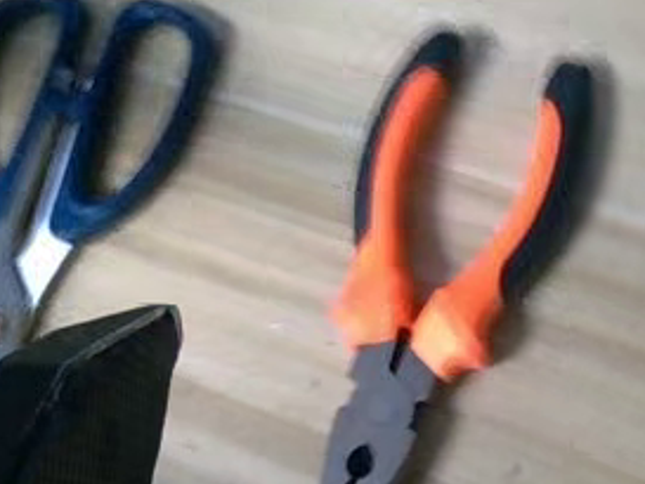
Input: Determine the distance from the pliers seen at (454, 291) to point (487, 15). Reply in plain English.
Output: roughly 8.5 cm
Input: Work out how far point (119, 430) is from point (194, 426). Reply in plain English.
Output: Somewhere around 17.4 cm.
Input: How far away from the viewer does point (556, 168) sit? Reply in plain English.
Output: It's 23.9 cm away.
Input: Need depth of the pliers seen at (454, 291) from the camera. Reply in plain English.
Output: Roughly 23.5 cm from the viewpoint.
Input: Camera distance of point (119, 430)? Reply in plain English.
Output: Roughly 8.4 cm from the viewpoint.
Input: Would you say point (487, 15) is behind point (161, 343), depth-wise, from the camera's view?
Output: yes
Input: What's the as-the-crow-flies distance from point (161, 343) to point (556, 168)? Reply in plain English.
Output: It comes to 16.3 cm.
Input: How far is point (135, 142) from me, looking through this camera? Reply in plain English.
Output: Depth: 28.8 cm.
